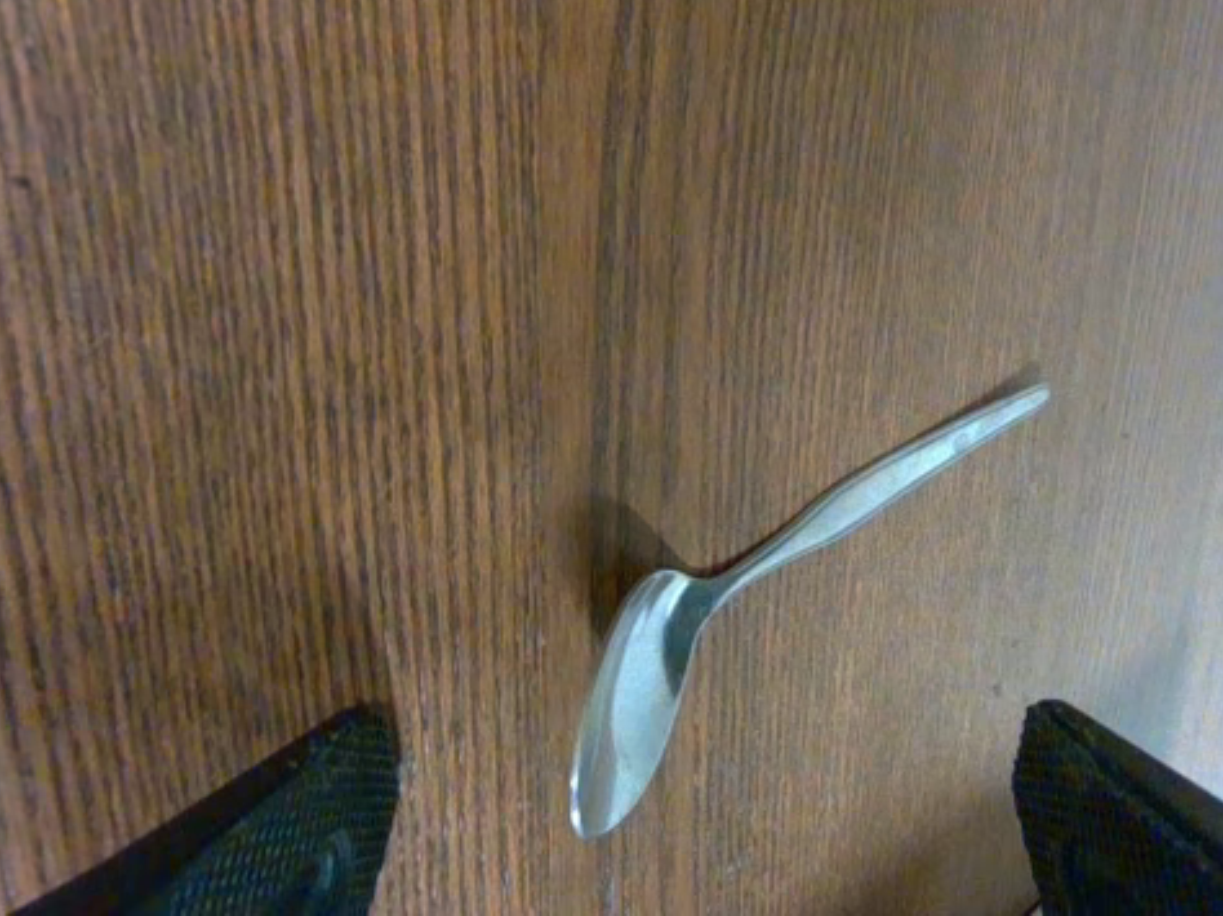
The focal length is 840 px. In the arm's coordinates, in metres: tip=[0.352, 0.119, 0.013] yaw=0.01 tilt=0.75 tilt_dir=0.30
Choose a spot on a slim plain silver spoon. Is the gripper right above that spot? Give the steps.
Slim plain silver spoon: pixel (674, 602)
Going straight down, the gripper lands at: (568, 659)
Gap right in the image ≈ 0.018 m
Gap up in the image ≈ 0.004 m
Image right, in the arm's axes = (cos(yaw), sin(yaw)) = (cos(0.01), sin(0.01)) = (1.000, 0.010)
Image up, in the arm's axes = (-sin(yaw), cos(yaw)) = (-0.010, 1.000)
Move = gap right × image right + gap up × image up = 0.018 × (1.000, 0.010) + 0.004 × (-0.010, 1.000) = (0.018, 0.004) m
Goal = tip + move = (0.352, 0.119) + (0.018, 0.004) = (0.370, 0.123) m
Distance to move = √(0.018² + 0.004²) = 0.018 m
Lined up (within 0.02 m)? 0.018 < 0.02, so yes
